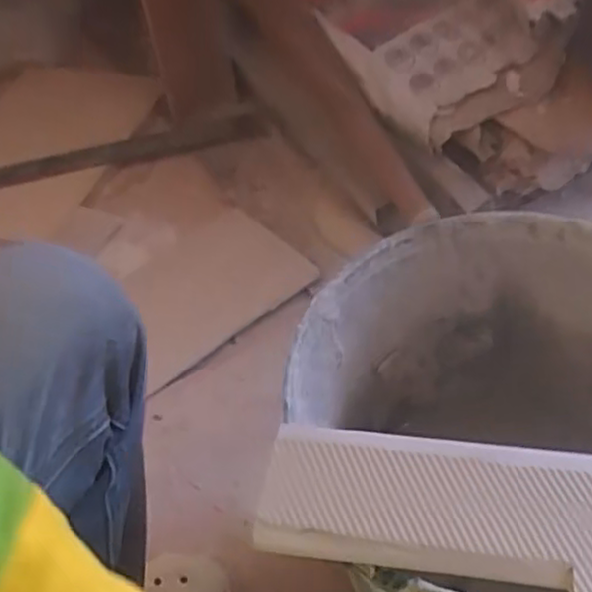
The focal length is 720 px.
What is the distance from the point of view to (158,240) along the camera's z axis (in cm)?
109.2

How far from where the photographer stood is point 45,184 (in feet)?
3.942

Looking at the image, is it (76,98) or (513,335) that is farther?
(76,98)

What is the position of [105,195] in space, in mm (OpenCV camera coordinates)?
(-292, -152, 1180)

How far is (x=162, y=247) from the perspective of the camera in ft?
3.565

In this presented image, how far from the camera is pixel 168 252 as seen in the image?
3.553ft

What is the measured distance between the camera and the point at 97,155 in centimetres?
125.0

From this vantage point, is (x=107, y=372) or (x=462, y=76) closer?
(x=107, y=372)

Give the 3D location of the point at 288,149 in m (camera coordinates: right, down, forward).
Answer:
(-0.009, -0.237, 1.226)

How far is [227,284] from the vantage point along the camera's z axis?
103.9 cm

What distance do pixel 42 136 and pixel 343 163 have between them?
696 millimetres

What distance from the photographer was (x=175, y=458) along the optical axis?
32.70 inches

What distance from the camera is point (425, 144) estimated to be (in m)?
0.938

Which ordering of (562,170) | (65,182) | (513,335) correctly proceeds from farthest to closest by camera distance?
(65,182)
(562,170)
(513,335)

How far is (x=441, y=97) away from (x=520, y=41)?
0.394 ft

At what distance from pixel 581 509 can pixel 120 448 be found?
10.86 inches

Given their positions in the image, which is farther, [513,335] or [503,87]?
[503,87]

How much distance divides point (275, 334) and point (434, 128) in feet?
1.066

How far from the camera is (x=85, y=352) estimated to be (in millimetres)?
418

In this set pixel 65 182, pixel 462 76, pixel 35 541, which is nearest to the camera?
pixel 35 541

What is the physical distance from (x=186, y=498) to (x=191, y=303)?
1.065 ft

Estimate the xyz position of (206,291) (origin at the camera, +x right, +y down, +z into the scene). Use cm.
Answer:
(-12.5, -0.4, 104.5)

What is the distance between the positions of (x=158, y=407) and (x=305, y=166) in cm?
52.1
